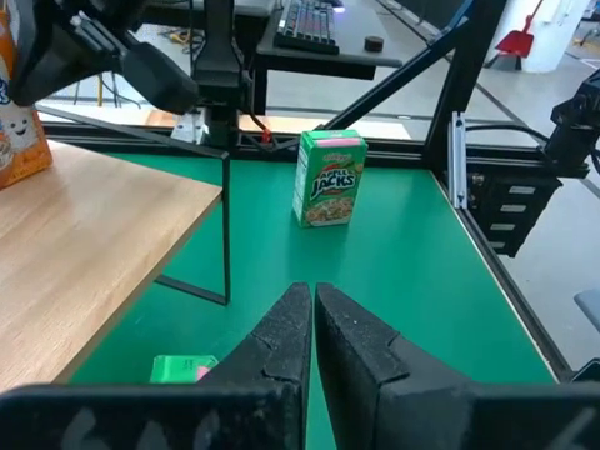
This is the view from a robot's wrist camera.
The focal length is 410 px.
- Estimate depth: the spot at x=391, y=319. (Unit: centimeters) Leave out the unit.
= 43.9
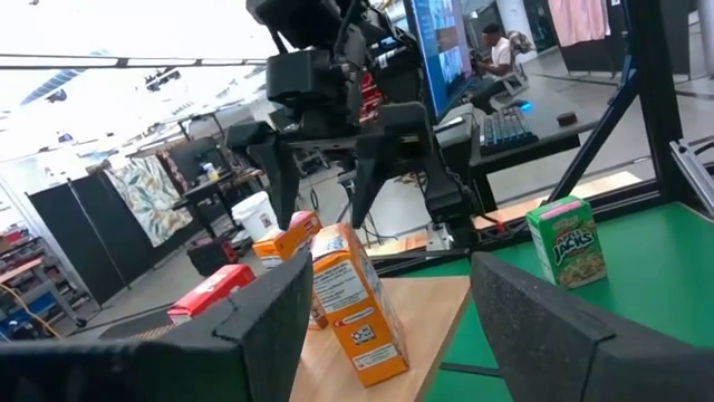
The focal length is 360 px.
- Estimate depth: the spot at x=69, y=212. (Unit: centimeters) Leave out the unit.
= 435.5
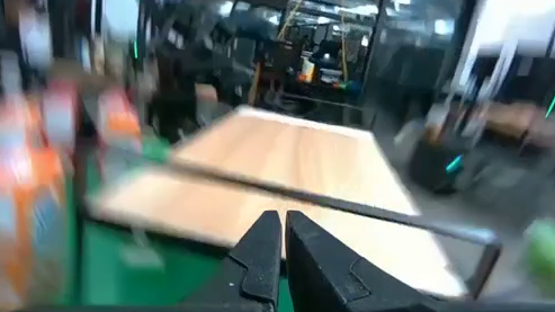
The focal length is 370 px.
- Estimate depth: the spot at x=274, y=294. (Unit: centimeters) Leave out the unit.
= 6.1
